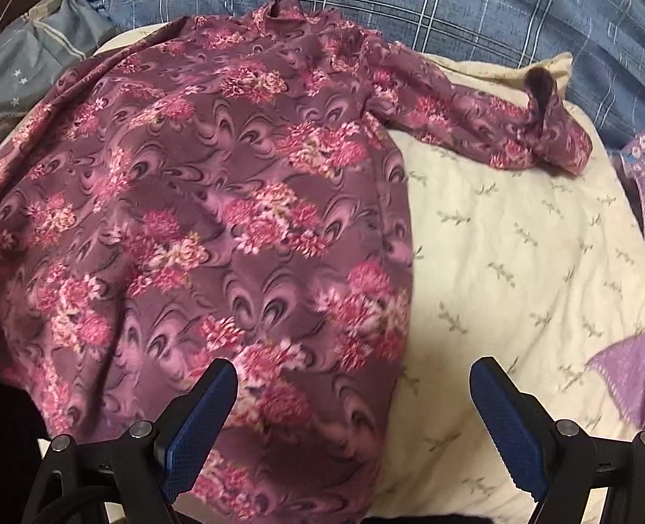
Of point (518,517) and point (597,121), the camera is farther from point (597,121).
Of point (118,189) and point (96,180), the camera is farther from point (96,180).
From the lens, point (86,200) is about 237mm away.
The camera sees point (298,161) at a depth of 249mm.
distance from point (118,189) to point (138,144) is roughly 42mm
The 3D distance between point (298,161) and point (86,200) comes to 199mm.
The straight-line distance between point (518,517) and point (96,180) is 463mm.
Relative to the camera, point (138,144) sits at a depth of 218mm.
